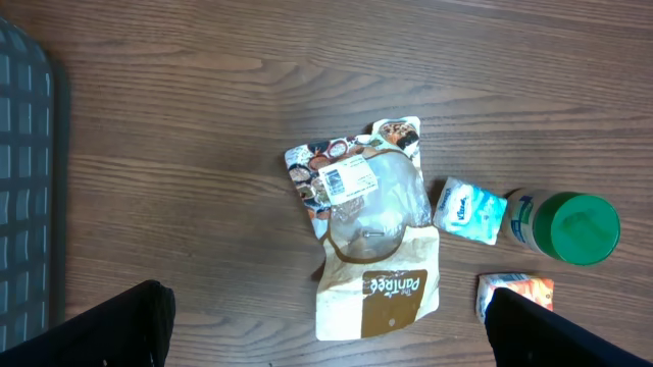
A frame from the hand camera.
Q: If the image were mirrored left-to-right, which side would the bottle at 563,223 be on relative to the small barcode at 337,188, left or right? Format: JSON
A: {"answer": "left"}
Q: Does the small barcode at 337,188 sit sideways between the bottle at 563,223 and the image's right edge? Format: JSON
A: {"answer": "no"}
